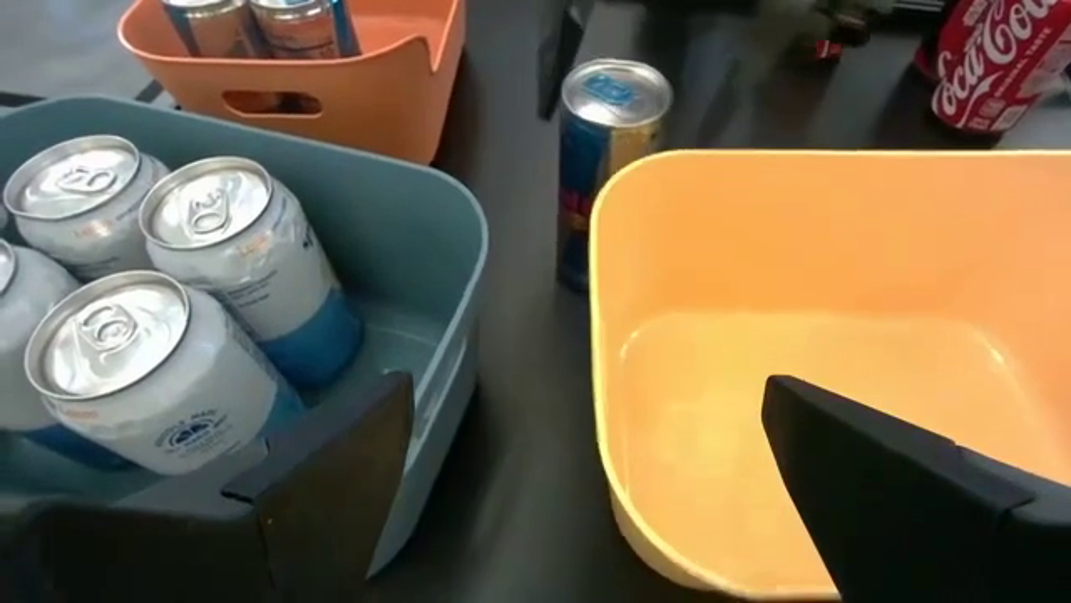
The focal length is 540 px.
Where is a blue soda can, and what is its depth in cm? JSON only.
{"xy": [614, 91], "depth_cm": 25.9}
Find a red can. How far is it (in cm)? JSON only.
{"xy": [1001, 57], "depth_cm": 38.6}
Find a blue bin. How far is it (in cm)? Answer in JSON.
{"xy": [395, 216], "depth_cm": 27.2}
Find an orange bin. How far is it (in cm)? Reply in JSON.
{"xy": [857, 270], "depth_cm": 29.8}
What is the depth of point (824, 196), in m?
0.259
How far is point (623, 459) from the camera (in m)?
0.289
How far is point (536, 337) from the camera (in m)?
0.338
